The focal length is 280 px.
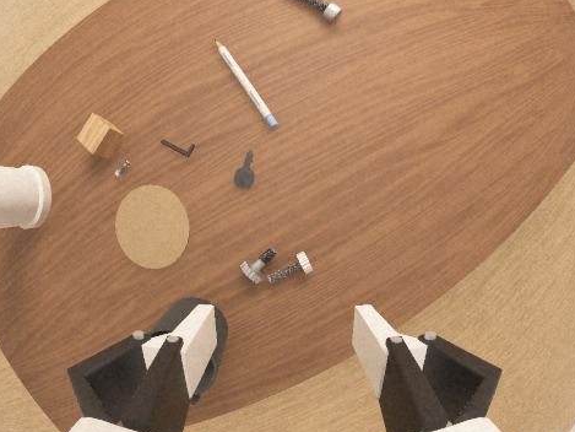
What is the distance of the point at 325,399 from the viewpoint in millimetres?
1007

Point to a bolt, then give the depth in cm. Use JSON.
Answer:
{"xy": [258, 265], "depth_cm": 28.8}

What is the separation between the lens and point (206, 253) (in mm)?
304

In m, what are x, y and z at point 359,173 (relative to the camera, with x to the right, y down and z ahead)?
(0.084, -0.049, 0.311)

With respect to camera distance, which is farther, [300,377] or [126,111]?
[300,377]

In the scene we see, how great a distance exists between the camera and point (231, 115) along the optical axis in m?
0.297

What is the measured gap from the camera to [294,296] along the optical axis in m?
0.314

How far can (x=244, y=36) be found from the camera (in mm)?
291

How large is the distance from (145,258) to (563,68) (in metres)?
0.886

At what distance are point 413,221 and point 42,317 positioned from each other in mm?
562

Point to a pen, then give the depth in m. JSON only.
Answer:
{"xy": [247, 85], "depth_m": 0.287}

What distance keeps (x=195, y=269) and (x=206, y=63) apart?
0.812 feet

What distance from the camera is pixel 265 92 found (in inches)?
11.72

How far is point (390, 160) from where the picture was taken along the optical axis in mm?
313

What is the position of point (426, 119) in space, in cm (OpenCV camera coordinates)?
(18.1, -12.5, 31.3)

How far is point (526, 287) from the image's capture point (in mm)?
1064

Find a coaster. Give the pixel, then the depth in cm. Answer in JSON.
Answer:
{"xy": [152, 226], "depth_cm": 29.3}

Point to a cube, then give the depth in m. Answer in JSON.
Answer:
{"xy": [99, 136], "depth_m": 0.252}

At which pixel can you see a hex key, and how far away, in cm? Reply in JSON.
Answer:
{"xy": [179, 150], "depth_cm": 29.1}

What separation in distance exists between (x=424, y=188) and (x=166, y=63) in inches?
14.29

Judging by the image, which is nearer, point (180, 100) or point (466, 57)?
point (180, 100)

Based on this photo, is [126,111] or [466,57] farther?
[466,57]
